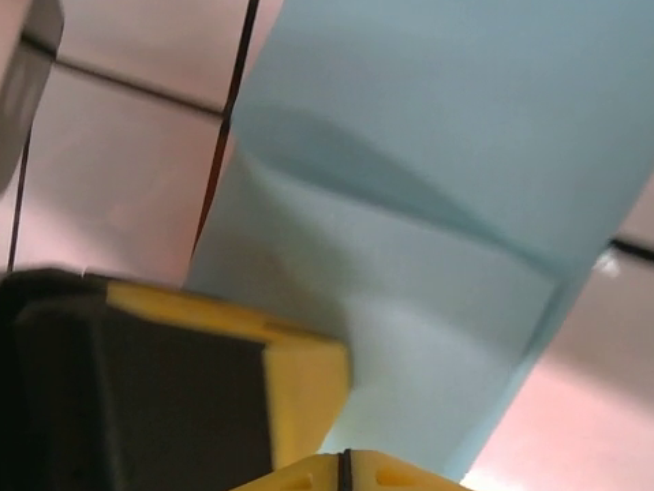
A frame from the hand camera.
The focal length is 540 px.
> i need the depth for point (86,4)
8 inches
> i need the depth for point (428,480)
3 inches
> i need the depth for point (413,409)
5 inches
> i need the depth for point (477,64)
5 inches
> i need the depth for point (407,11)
5 inches
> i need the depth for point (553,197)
5 inches
